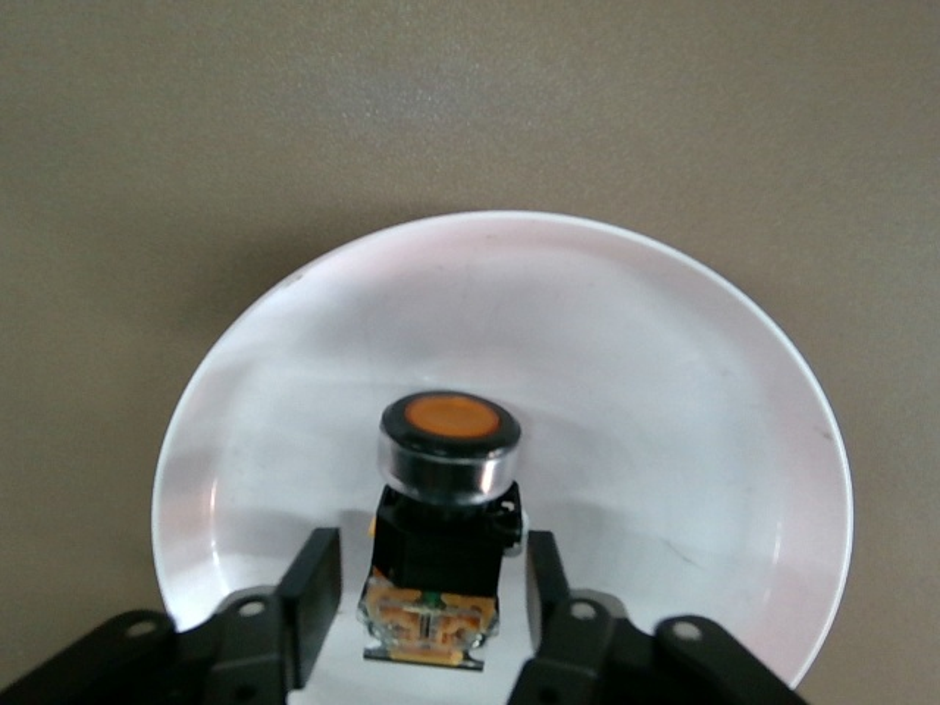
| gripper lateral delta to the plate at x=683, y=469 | right 3 in |
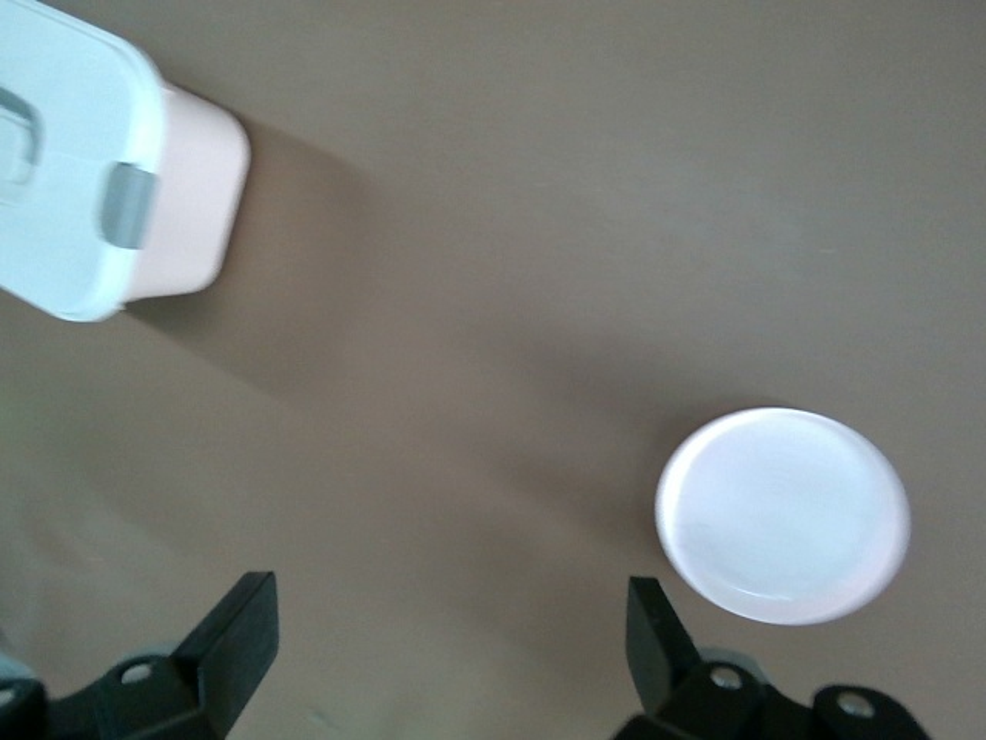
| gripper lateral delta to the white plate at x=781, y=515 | right 10 in |
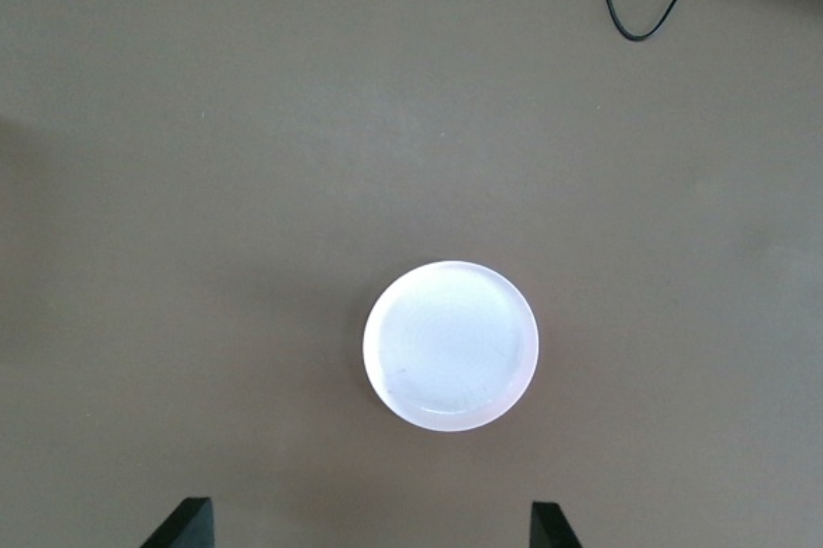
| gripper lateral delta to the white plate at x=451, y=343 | right 2 in |
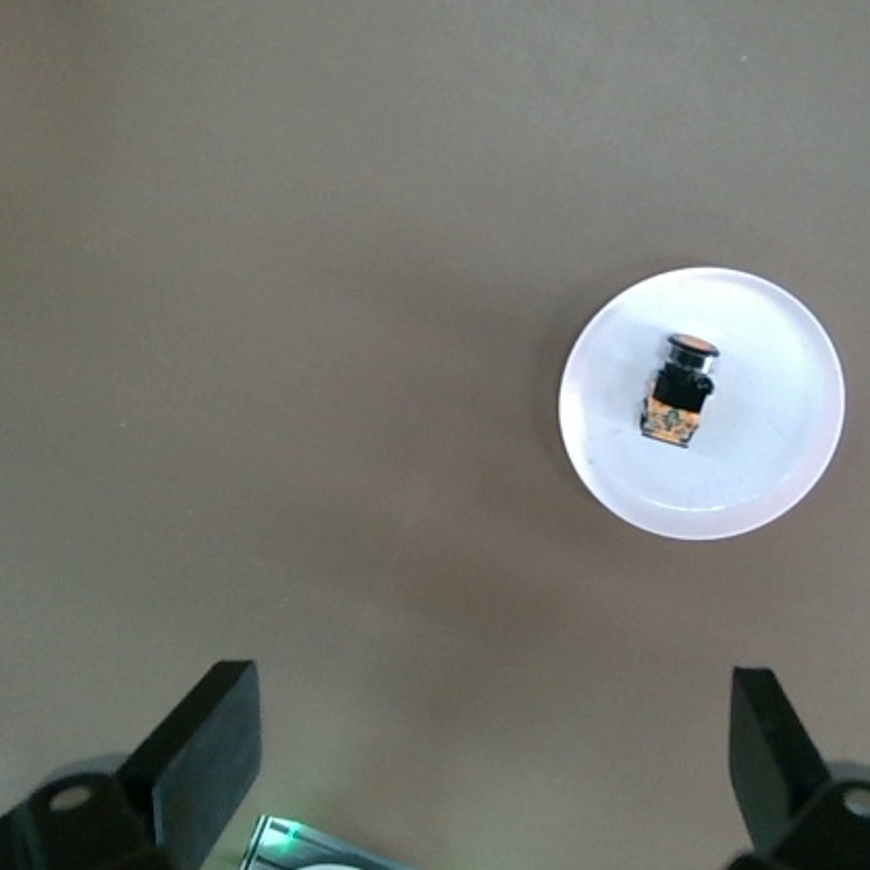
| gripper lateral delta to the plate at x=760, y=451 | right 6 in |
